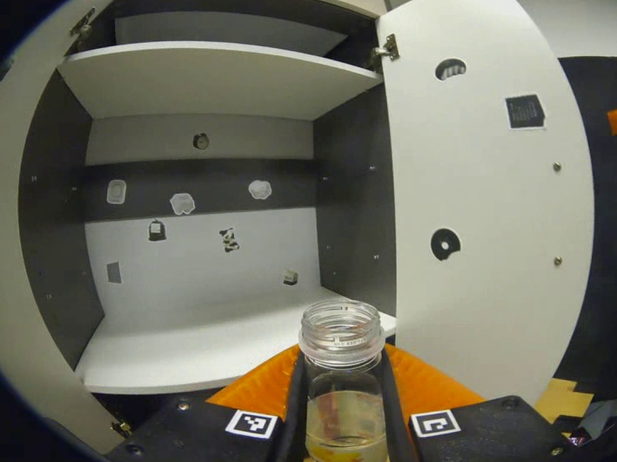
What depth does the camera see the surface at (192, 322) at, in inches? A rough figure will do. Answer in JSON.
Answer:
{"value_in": 16}
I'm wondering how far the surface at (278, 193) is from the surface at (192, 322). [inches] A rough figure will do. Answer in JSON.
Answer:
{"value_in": 13}
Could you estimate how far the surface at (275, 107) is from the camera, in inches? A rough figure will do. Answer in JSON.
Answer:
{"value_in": 18}
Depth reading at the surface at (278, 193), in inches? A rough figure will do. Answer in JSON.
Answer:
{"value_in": 21}
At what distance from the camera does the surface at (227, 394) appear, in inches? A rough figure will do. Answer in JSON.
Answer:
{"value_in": 3}
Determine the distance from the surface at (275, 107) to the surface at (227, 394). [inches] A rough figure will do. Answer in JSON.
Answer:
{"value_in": 20}
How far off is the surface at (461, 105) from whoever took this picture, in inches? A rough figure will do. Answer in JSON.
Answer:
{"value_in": 9}
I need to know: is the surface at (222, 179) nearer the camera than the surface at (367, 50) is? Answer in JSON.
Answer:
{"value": false}
